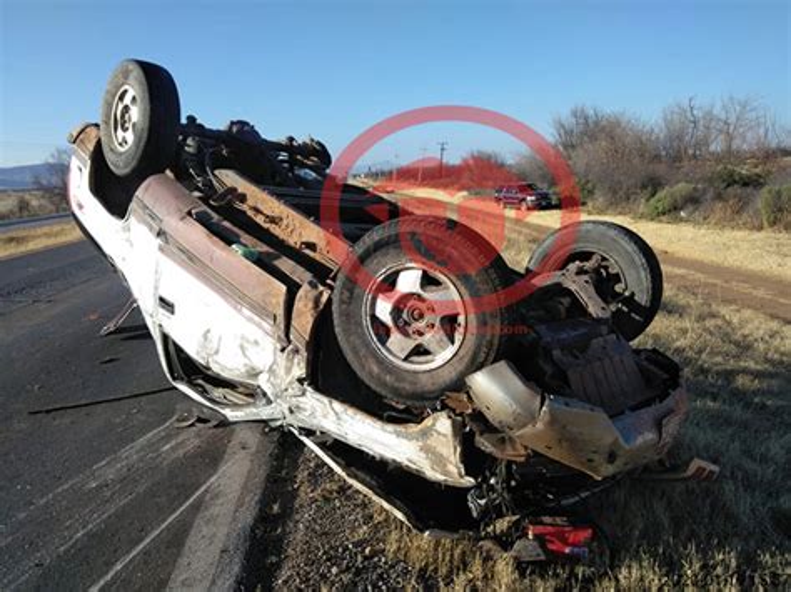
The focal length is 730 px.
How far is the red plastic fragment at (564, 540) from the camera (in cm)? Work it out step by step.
Endpoints: (528, 535), (593, 538)
Physical span ≈ 27.7 cm
Apparent span = sqrt((593 - 528)^2 + (538 - 535)^2) = 65 px
Distance from the camera = focal length * physical span / apparent span = 730 * 27.7 / 65 = 311.1 cm
